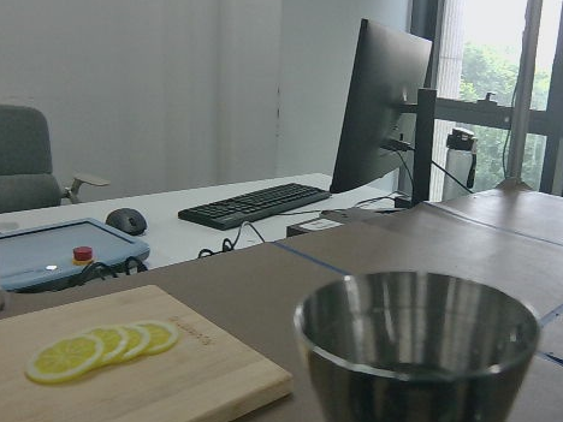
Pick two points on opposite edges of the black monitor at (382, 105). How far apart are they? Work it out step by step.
Physical size ≈ 31.0 cm
Endpoints: (368, 182), (397, 31)
Apparent size = sqrt((397 - 368)^2 + (182 - 31)^2) = 154 px
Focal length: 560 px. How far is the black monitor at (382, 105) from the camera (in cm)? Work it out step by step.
Depth = focal length * physical size / apparent size = 560 * 31.0 / 154 = 112.7 cm
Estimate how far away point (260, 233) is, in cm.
121.3
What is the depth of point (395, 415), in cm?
19.9
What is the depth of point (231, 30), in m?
2.525
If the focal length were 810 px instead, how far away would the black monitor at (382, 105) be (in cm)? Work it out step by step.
Depth = focal length * physical size / apparent size = 810 * 31.0 / 154 = 163.1 cm
